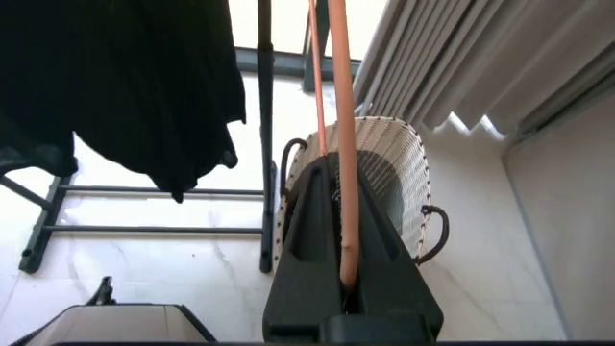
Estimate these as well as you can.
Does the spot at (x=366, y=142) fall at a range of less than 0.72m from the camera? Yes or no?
No

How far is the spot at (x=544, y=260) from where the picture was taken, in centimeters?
130.0cm

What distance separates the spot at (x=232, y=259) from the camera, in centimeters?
112.6cm

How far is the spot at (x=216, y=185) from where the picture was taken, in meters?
1.262m

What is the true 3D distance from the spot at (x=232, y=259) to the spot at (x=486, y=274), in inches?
40.4in

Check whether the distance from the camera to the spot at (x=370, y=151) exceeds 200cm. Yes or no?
No

